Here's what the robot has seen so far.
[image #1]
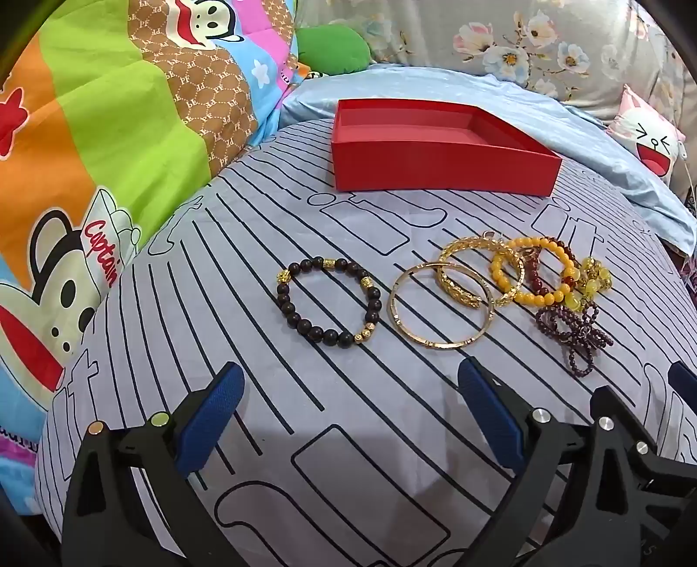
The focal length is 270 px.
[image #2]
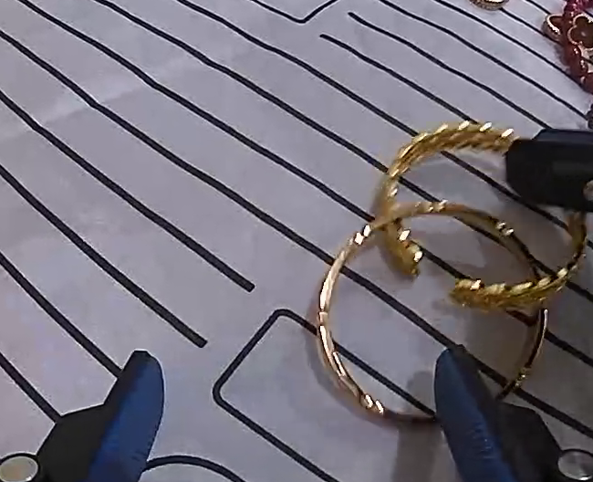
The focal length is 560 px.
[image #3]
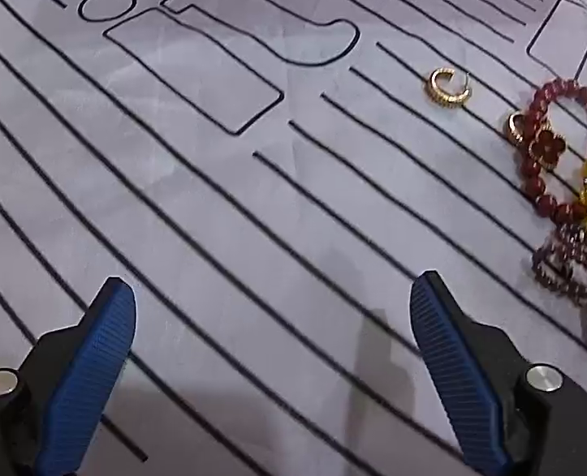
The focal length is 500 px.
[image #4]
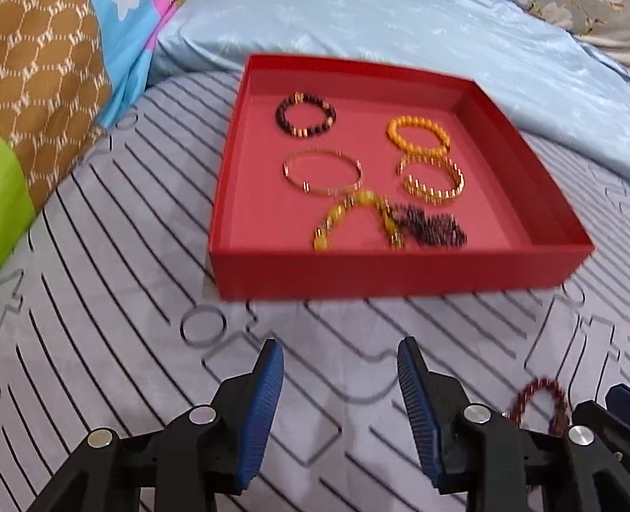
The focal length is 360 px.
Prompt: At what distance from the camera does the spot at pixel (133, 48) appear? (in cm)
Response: 31.5

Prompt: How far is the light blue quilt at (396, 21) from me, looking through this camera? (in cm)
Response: 46.4

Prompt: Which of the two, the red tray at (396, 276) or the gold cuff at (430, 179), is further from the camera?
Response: gold cuff

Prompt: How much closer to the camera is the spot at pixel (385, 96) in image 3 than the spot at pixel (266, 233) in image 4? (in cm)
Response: 4.8

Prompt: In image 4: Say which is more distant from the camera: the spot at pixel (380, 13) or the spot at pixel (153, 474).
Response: spot at pixel (380, 13)

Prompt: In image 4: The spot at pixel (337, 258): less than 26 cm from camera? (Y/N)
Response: Y.

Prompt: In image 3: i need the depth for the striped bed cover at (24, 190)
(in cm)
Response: 14.9

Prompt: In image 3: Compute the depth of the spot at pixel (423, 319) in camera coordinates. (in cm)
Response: 11.6

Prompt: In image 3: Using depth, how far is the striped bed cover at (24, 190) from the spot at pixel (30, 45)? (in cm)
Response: 7.1

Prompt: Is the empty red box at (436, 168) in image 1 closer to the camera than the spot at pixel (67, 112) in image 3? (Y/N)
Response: N.

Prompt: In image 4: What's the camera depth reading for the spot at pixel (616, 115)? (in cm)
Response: 45.1

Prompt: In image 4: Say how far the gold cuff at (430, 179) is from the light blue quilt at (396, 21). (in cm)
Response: 35.4

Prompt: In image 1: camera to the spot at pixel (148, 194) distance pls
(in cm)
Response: 22.4

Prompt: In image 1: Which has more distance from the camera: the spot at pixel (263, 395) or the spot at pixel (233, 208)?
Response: spot at pixel (233, 208)

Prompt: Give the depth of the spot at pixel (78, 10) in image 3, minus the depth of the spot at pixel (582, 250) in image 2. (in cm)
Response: 3.8

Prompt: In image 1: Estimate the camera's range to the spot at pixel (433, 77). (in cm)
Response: 73.9

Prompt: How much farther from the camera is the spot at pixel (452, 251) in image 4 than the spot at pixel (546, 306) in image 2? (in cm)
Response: 2.9

